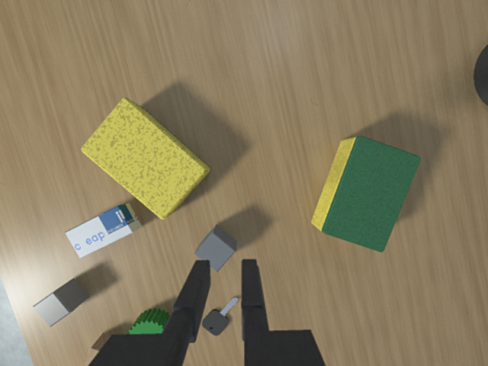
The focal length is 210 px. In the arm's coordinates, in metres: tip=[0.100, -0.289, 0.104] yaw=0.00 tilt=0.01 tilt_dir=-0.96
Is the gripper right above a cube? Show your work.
Cube: at (216, 248)
Spot straight below the gripper: (234, 212)
Offset right in the picture ≈ -0.018 m
Offset up in the picture ≈ -0.031 m
Picture right, in the arm's axes = (cos(yaw), sin(yaw)) = (cos(0.00), sin(0.00)) = (1.000, 0.000)
Picture up, in the arm's axes = (-sin(yaw), cos(yaw)) = (0.000, 1.000)
Move = offset right · picture right + offset up · picture up = -0.018 · (1.000, 0.000) + (-0.031) · (0.000, 1.000) = (-0.018, -0.031) m
New position = tip + move = (0.100, -0.289) + (-0.018, -0.031) = (0.082, -0.320) m
Length of the move = √((-0.018)² + (-0.031)²) = 0.036 m
Lined up (within 0.02 m)? 0.036 ≥ 0.02, so no
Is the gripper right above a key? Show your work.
Key: at (218, 319)
Spot straight below the gripper: (234, 212)
Offset right in the picture ≈ -0.023 m
Offset up in the picture ≈ -0.134 m
Picture right, in the arm's axes = (cos(yaw), sin(yaw)) = (cos(0.00), sin(0.00)) = (1.000, 0.000)
Picture up, in the arm's axes = (-sin(yaw), cos(yaw)) = (0.000, 1.000)
Move = offset right · picture right + offset up · picture up = -0.023 · (1.000, 0.000) + (-0.134) · (0.000, 1.000) = (-0.023, -0.134) m
New position = tip + move = (0.100, -0.289) + (-0.023, -0.134) = (0.077, -0.423) m
Length of the move = √((-0.023)² + (-0.134)²) = 0.136 m
Lined up (within 0.02 m)? 0.136 ≥ 0.02, so no
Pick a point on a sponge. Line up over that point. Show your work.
Sponge: at (146, 158)
Spot straight below the gripper: (234, 212)
Offset right in the picture ≈ -0.087 m
Offset up in the picture ≈ 0.067 m
Picture right, in the arm's axes = (cos(yaw), sin(yaw)) = (cos(0.00), sin(0.00)) = (1.000, 0.000)
Picture up, in the arm's axes = (-sin(yaw), cos(yaw)) = (0.000, 1.000)
Move = offset right · picture right + offset up · picture up = -0.087 · (1.000, 0.000) + 0.067 · (0.000, 1.000) = (-0.087, 0.067) m
New position = tip + move = (0.100, -0.289) + (-0.087, 0.067) = (0.013, -0.222) m
Length of the move = √((-0.087)² + 0.067²) = 0.110 m
Lined up before the move (within 0.02 m)? 0.110 ≥ 0.02, so no
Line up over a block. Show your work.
Block: at (61, 302)
Spot straight below the gripper: (234, 212)
Offset right in the picture ≈ -0.192 m
Offset up in the picture ≈ -0.088 m
Picture right, in the arm's axes = (cos(yaw), sin(yaw)) = (cos(0.00), sin(0.00)) = (1.000, 0.000)
Picture up, in the arm's axes = (-sin(yaw), cos(yaw)) = (0.000, 1.000)
Move = offset right · picture right + offset up · picture up = -0.192 · (1.000, 0.000) + (-0.088) · (0.000, 1.000) = (-0.192, -0.088) m
New position = tip + move = (0.100, -0.289) + (-0.192, -0.088) = (-0.092, -0.377) m
Length of the move = √((-0.192)² + (-0.088)²) = 0.211 m
Lined up before the move (within 0.02 m)? 0.211 ≥ 0.02, so no
